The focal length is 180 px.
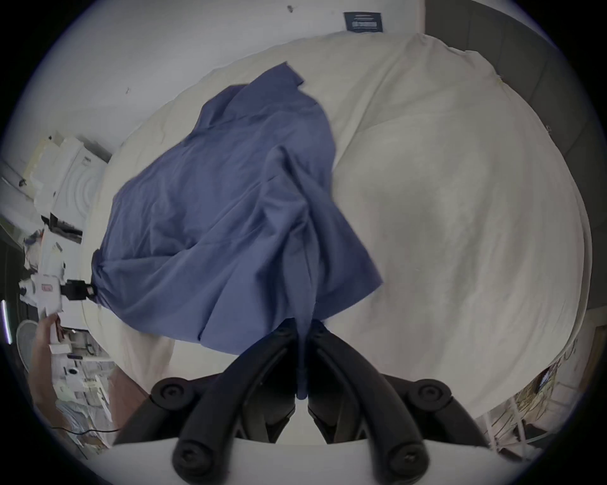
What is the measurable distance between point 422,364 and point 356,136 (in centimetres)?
24.2

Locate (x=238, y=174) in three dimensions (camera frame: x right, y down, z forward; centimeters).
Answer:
(-7.8, -8.3, 19.8)

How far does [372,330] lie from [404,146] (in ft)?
0.63

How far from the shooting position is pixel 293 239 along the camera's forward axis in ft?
0.47

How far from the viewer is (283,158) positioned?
0.18 meters

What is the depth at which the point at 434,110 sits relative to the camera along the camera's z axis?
16.0cm

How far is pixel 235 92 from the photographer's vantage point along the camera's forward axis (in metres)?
0.22

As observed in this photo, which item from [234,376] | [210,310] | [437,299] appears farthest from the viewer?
[210,310]

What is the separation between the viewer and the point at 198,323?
0.513 feet

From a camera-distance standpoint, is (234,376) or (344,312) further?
(344,312)

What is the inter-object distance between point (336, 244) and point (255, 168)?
13.1 centimetres

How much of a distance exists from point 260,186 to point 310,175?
5.1 cm

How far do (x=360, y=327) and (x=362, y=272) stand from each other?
47mm

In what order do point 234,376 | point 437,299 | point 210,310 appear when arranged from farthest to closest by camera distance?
point 210,310 > point 437,299 > point 234,376

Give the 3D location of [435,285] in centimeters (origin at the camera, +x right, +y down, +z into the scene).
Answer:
(11.6, 3.7, 12.7)

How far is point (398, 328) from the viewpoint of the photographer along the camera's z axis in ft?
0.42

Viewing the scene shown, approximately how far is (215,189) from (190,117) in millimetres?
331

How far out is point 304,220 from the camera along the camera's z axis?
0.15 meters

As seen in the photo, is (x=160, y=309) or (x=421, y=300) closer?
(x=421, y=300)

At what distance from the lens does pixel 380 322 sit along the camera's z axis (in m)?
0.13

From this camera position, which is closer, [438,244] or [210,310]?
[438,244]

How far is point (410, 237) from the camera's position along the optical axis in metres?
0.14

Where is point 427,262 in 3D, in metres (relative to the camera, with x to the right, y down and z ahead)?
(0.109, 0.017, 0.134)
